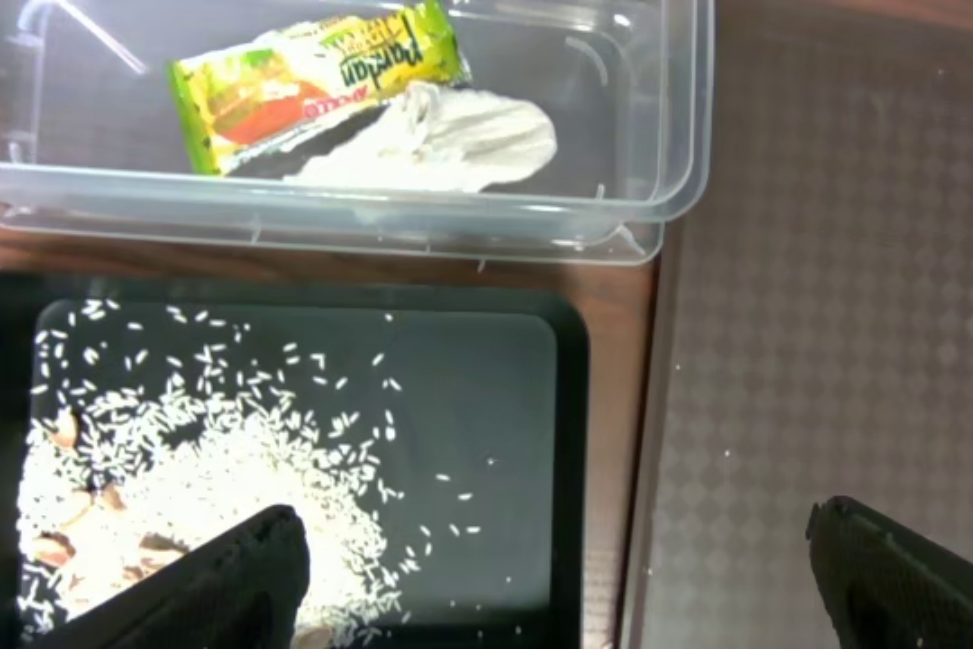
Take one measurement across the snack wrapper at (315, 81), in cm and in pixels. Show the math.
Real span: about 13.2 cm
Edges: (182, 123), (454, 38)
Span in pixels = sqrt((454 - 182)^2 + (123 - 38)^2) = 285 px
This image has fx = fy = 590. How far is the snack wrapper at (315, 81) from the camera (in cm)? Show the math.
Distance = focal length * real span / span in pixels = 590 * 13.2 / 285 = 27.3 cm
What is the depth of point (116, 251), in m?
0.281
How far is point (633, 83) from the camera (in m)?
0.303
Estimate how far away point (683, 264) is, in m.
0.313
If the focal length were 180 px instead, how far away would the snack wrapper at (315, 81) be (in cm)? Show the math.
Distance = focal length * real span / span in pixels = 180 * 13.2 / 285 = 8.3 cm
